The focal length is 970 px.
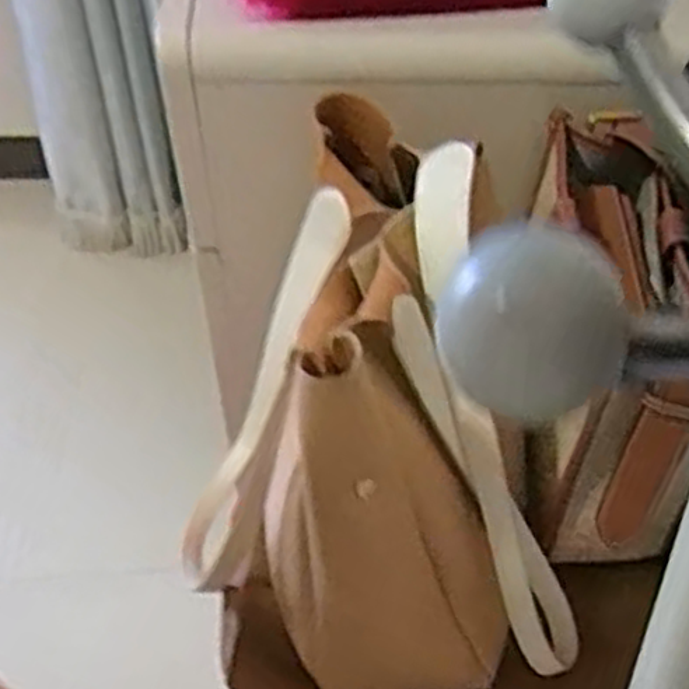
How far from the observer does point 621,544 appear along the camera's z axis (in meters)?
0.551

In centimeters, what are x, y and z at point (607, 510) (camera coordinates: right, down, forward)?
(15.3, 9.7, 54.3)

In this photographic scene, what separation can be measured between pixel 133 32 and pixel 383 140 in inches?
39.75

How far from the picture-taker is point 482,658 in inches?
20.97

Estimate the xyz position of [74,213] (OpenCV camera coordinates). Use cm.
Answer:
(-43.7, -21.4, 174.3)

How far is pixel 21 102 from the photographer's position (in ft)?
5.539

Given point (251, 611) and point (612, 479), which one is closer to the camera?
point (612, 479)

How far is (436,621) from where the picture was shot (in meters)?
0.517

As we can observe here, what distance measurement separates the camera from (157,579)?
2.011 m

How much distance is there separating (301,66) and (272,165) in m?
0.064

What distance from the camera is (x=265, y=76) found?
2.033 feet

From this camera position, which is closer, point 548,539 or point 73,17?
point 548,539

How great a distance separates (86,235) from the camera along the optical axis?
177.2cm

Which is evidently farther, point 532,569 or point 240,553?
point 240,553

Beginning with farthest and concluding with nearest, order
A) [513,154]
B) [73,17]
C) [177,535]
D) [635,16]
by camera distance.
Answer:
[177,535] > [73,17] > [513,154] > [635,16]

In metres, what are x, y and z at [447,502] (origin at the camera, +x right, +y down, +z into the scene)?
(0.056, 0.085, 0.512)

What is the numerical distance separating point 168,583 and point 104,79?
974mm

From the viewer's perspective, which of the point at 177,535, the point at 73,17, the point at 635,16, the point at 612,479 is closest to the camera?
the point at 635,16

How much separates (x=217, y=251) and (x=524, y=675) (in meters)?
0.348

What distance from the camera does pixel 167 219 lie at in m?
1.684

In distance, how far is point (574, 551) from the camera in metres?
0.571

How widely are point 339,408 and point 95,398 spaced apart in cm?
171.2

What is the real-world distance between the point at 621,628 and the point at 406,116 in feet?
1.121
